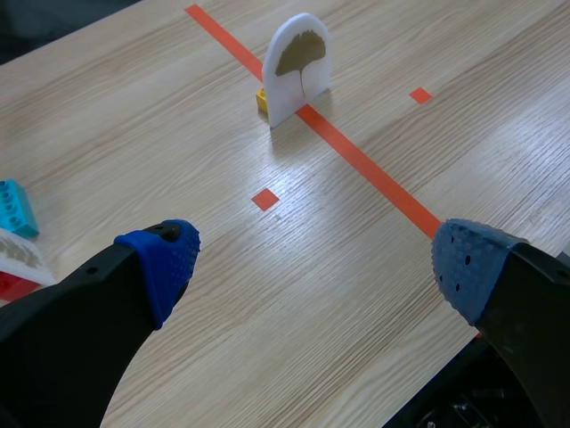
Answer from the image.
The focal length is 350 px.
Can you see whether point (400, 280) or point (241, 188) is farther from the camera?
Point (241, 188)

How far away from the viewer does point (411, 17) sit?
17.7 inches

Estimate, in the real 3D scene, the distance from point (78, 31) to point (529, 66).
22.7 inches

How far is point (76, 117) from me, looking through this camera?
16.0 inches

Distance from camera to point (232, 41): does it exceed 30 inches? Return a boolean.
False

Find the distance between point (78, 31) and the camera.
18.7 inches

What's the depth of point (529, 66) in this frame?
15.8 inches

